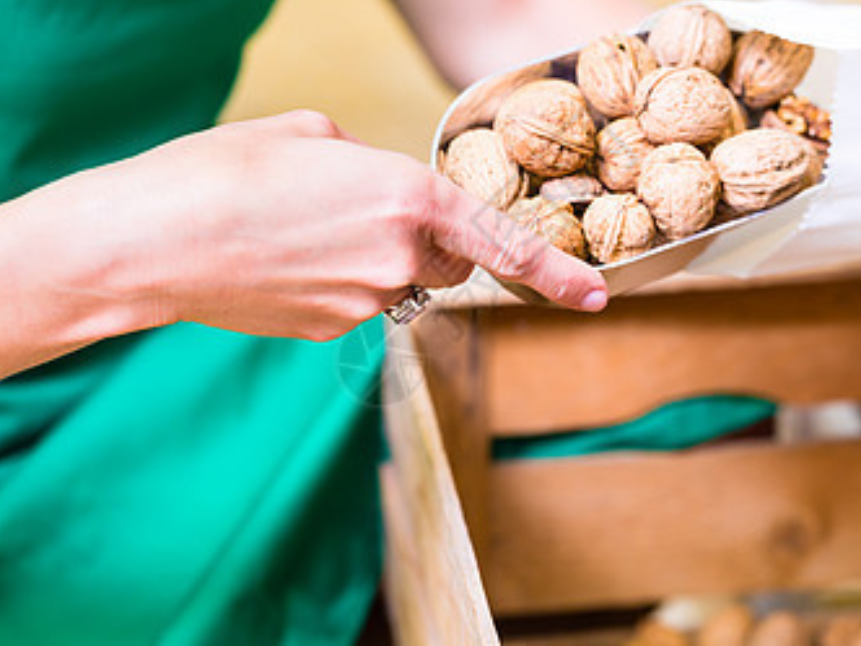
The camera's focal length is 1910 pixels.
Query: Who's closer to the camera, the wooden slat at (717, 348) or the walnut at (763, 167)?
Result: The walnut
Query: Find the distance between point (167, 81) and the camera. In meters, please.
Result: 0.920 meters
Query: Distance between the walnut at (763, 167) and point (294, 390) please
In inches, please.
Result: 11.5 inches
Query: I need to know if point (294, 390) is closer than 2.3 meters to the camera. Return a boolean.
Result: True
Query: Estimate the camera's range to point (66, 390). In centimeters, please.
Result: 91.6 centimeters
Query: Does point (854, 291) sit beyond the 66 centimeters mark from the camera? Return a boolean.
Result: True
